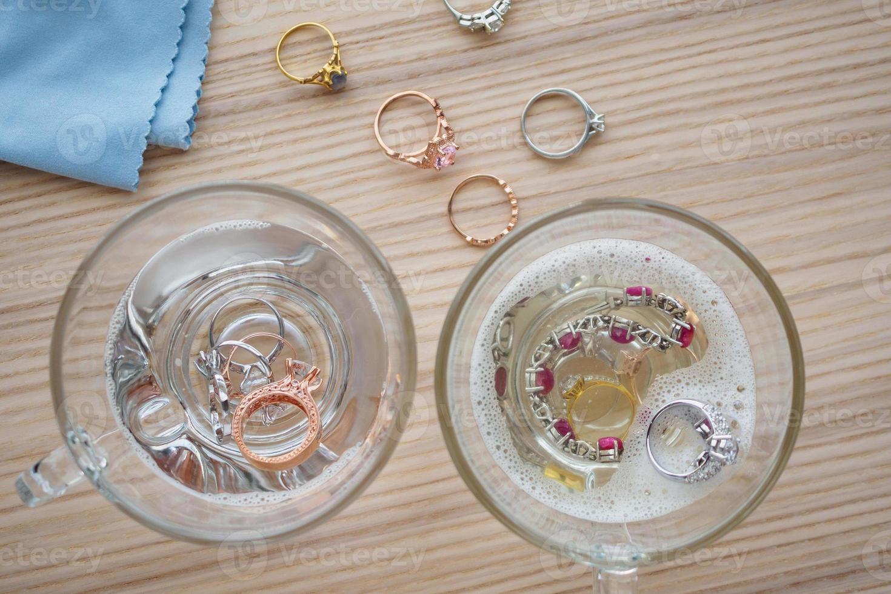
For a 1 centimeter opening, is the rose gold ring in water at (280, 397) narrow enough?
No.

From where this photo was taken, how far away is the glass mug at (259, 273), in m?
The depth is 0.29 meters.

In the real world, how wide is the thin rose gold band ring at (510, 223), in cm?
About 2 centimeters.

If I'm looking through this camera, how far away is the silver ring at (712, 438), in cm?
Roughly 28 centimeters from the viewpoint.

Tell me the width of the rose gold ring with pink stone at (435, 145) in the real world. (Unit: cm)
2 centimeters wide.

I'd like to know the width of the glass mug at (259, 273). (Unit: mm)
It's about 92 millimeters across.

